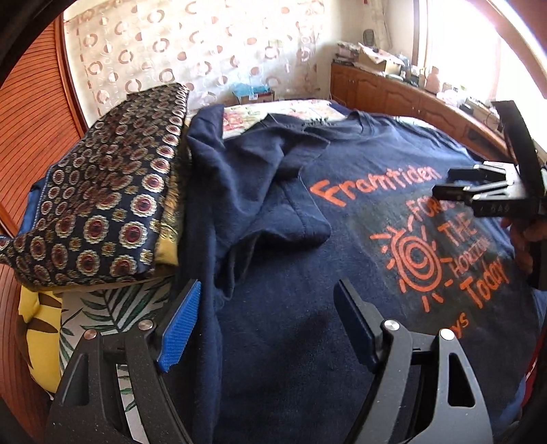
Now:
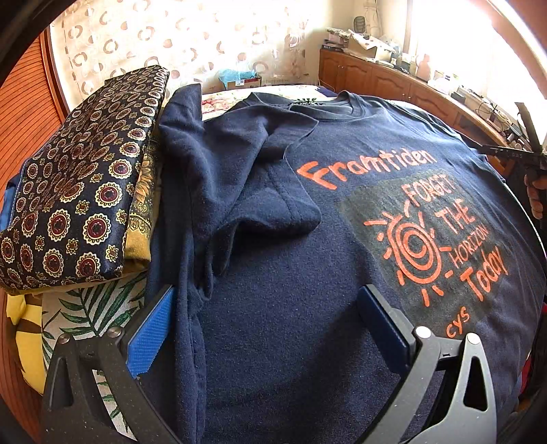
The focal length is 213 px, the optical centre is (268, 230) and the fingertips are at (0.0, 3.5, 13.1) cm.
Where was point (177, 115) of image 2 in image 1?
[203, 129]
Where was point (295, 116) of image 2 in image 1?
[308, 137]
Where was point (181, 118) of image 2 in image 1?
[206, 133]
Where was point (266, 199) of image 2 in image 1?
[283, 214]
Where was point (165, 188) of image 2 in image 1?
[190, 201]
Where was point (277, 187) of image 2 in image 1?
[292, 204]
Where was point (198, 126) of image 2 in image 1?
[221, 143]
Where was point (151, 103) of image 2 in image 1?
[176, 122]
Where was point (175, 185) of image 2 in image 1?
[199, 198]
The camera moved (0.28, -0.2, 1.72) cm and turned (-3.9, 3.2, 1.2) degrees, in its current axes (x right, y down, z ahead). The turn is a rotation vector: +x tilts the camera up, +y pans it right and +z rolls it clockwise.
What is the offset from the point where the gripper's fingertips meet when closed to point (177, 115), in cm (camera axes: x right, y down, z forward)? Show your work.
In image 1: (203, 129)
Lens distortion: too large to triangulate
Estimated depth ≈ 15.5 cm
Right of the camera ≈ -8.0 cm
Down from the camera ≈ -10.2 cm
From the fingertips = (right, down, depth) − fingertips = (-8.0, -10.2, 15.5) − (0.0, 3.5, 13.1) = (-8.0, -13.7, 2.4) cm
Is that point where the fingertips would close? no
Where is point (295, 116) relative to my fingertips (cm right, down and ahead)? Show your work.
In image 1: (308, 137)
Lens distortion: too large to triangulate
Estimated depth ≈ 18.6 cm
Right of the camera ≈ 2.7 cm
Down from the camera ≈ -11.3 cm
From the fingertips = (right, down, depth) − fingertips = (2.7, -11.3, 18.6) − (0.0, 3.5, 13.1) = (2.7, -14.8, 5.5) cm
Is that point where the fingertips would close? no
